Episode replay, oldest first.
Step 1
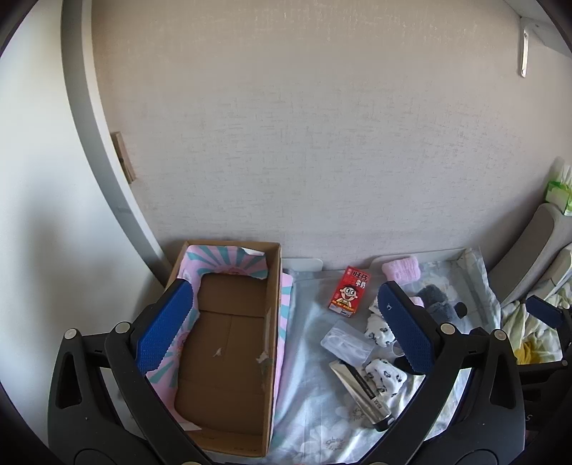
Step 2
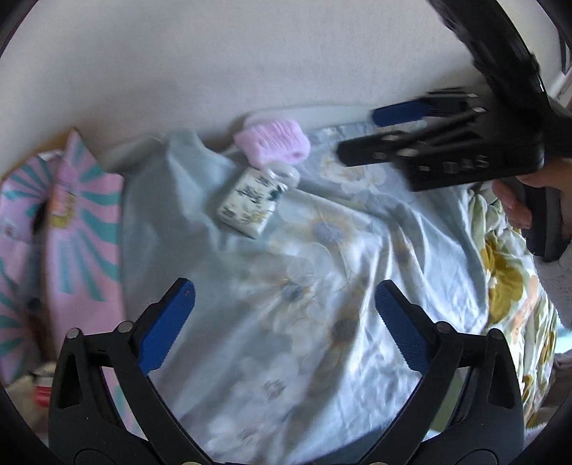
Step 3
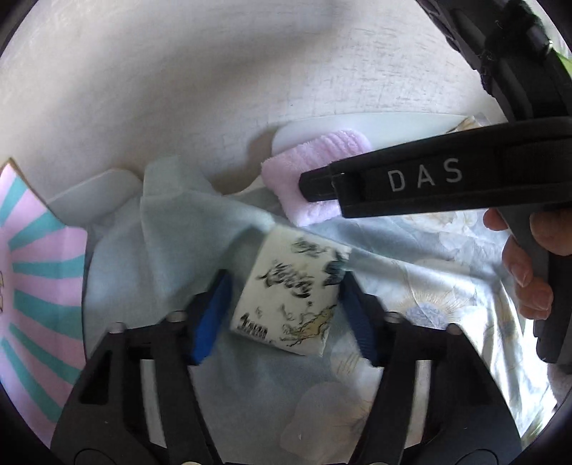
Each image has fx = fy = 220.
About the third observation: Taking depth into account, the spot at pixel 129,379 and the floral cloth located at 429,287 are 16.9 cm apart.
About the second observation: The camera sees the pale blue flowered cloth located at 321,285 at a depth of 21.5 cm.
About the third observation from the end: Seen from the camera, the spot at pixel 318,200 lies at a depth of 28.5 cm.
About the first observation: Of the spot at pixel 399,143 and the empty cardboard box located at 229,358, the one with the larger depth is the empty cardboard box located at 229,358.
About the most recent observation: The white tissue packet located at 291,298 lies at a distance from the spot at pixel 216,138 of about 12.1 cm.
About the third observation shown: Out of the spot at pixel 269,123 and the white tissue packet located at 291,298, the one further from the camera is the spot at pixel 269,123.
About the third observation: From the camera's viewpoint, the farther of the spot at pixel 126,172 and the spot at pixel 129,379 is the spot at pixel 126,172.
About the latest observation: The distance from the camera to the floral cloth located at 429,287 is 12.3 cm.
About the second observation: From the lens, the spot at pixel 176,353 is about 16.1 cm away.
